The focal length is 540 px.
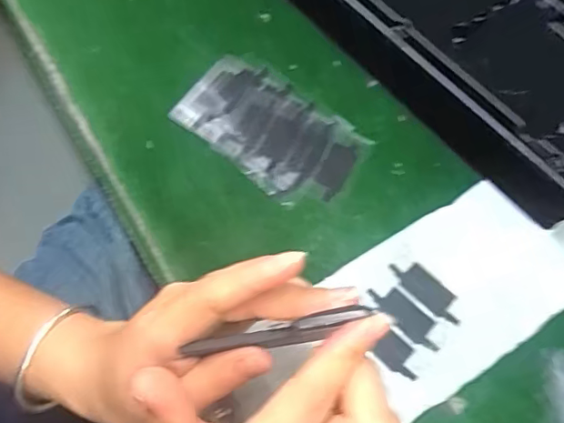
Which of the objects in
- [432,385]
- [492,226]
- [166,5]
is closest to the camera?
[432,385]

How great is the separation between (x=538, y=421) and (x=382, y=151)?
0.595 feet

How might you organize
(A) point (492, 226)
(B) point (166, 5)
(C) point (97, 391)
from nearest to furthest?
(C) point (97, 391) < (A) point (492, 226) < (B) point (166, 5)

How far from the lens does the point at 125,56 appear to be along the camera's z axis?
0.377 metres

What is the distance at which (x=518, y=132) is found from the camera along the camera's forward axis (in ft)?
1.008

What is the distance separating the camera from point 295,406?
0.202 m

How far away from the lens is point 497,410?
30.8cm

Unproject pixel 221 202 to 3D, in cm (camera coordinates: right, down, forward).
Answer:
(-3.9, -0.7, 34.0)

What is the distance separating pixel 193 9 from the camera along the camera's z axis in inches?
15.30

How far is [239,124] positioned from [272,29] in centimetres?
8.9

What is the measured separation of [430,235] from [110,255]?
13.76 inches

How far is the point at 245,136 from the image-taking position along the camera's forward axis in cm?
35.5

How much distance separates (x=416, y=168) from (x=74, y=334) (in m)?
0.232

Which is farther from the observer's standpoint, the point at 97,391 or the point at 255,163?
the point at 255,163

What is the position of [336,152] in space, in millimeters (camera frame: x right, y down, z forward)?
(36, -40, 355)

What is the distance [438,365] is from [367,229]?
89mm

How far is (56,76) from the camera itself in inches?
14.51

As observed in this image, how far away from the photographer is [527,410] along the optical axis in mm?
307

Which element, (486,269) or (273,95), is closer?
(486,269)

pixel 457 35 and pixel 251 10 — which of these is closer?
pixel 457 35

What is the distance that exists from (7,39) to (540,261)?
133.9cm

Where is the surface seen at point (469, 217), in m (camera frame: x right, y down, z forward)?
(0.120, 0.003, 0.344)

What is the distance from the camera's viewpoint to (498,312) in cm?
32.7
